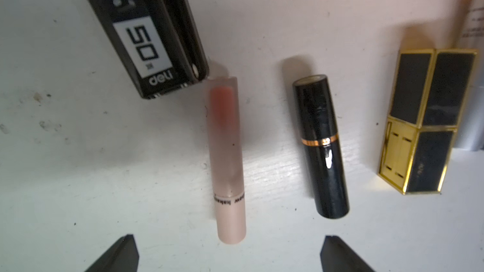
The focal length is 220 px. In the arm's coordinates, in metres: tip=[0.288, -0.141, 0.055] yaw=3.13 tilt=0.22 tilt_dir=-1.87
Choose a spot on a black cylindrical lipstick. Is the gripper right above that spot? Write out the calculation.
Black cylindrical lipstick: pixel (313, 95)
Spot straight below the gripper: (233, 200)
Gap right in the image ≈ 0.041 m
Gap up in the image ≈ 0.057 m
Image right, in the arm's axes = (cos(yaw), sin(yaw)) = (cos(3.13), sin(3.13)) = (-1.000, 0.012)
Image up, in the arm's axes = (-sin(yaw), cos(yaw)) = (-0.012, -1.000)
Move = gap right × image right + gap up × image up = 0.041 × (-1.000, 0.012) + 0.057 × (-0.012, -1.000) = (-0.042, -0.057) m
Goal = tip + move = (0.288, -0.141) + (-0.042, -0.057) = (0.246, -0.198) m
Distance to move = √((-0.042)² + (-0.057)²) = 0.071 m
Lined up (within 0.02 m)? 0.071 ≥ 0.02, so no
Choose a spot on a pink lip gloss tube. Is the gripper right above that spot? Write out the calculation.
Pink lip gloss tube: pixel (222, 98)
Spot straight below the gripper: (233, 200)
Gap right in the image ≈ -0.005 m
Gap up in the image ≈ 0.057 m
Image right, in the arm's axes = (cos(yaw), sin(yaw)) = (cos(3.13), sin(3.13)) = (-1.000, 0.012)
Image up, in the arm's axes = (-sin(yaw), cos(yaw)) = (-0.012, -1.000)
Move = gap right × image right + gap up × image up = -0.005 × (-1.000, 0.012) + 0.057 × (-0.012, -1.000) = (0.004, -0.057) m
Goal = tip + move = (0.288, -0.141) + (0.004, -0.057) = (0.292, -0.198) m
Distance to move = √(0.004² + (-0.057)²) = 0.057 m
Lined up (within 0.02 m)? 0.057 ≥ 0.02, so no
